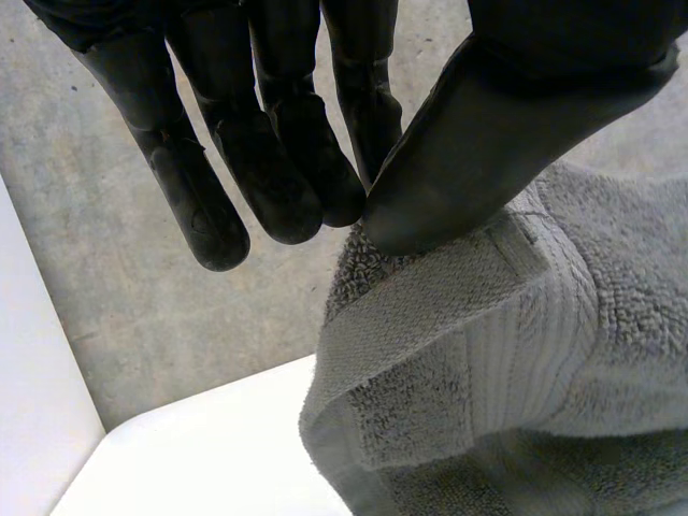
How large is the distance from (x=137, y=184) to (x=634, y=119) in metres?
0.84

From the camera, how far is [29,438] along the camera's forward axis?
0.46 m

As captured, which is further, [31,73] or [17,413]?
[31,73]

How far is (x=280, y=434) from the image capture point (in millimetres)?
481

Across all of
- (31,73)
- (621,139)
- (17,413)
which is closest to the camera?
(17,413)

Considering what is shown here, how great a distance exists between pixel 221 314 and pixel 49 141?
334 millimetres

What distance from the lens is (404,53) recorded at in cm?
65.5

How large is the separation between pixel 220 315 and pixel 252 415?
16.9cm

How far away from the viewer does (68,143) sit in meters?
0.57

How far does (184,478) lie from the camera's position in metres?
0.45

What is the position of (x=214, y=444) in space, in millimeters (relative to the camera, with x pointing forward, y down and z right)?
(496, 217, -154)

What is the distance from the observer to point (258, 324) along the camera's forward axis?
2.145 ft

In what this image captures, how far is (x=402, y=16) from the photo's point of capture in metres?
0.65

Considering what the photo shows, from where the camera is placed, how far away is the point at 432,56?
2.178 feet

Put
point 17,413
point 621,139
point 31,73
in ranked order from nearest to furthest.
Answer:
point 17,413 < point 31,73 < point 621,139

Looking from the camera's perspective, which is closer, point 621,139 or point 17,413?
point 17,413

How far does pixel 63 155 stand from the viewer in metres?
0.57

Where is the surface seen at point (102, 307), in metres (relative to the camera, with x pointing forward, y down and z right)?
(0.607, 0.067, -0.351)

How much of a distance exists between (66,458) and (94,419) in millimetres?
89

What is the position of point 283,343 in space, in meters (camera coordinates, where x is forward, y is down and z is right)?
(0.665, 0.129, -0.097)

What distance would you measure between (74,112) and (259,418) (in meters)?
0.48

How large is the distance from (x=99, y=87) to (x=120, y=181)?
12.8 centimetres
